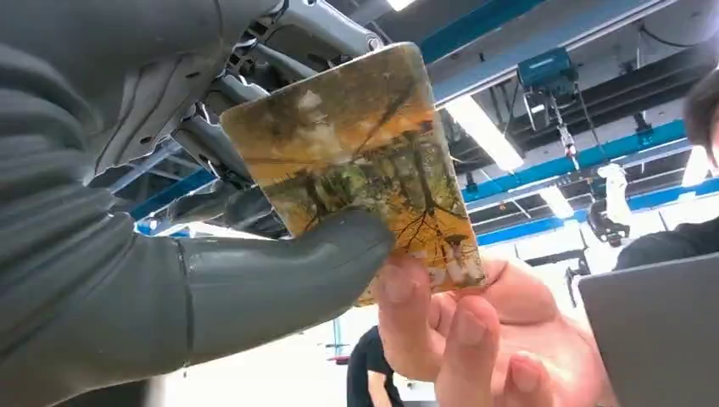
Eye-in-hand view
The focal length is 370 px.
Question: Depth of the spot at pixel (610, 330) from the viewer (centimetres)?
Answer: About 19.2 centimetres.

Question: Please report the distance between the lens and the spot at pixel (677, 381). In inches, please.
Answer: About 6.9 inches.

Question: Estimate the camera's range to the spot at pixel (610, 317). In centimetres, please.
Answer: About 19.2 centimetres.

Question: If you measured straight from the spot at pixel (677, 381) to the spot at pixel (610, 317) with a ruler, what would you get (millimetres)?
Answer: About 37 millimetres.

